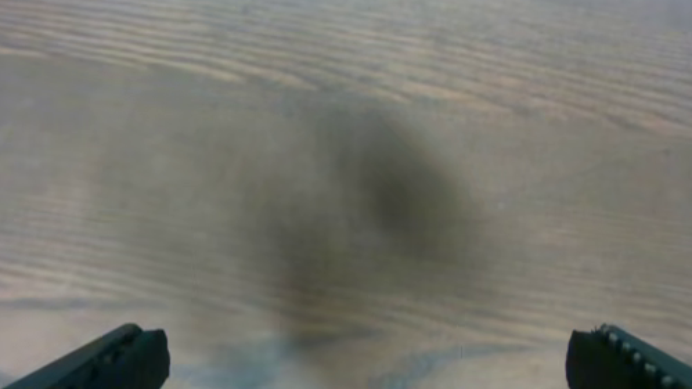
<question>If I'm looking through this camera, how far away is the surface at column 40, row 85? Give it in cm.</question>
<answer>Approximately 36.5 centimeters.</answer>
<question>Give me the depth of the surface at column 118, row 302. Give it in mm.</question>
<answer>Around 298 millimeters.</answer>
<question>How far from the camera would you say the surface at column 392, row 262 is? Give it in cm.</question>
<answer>It's 31.0 centimeters away.</answer>
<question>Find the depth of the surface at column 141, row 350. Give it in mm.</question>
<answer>Maybe 87 millimeters.</answer>
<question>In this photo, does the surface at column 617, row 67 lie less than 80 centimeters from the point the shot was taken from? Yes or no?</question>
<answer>Yes.</answer>
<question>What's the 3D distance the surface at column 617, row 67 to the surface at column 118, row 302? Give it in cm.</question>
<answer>Just about 43.9 centimeters.</answer>
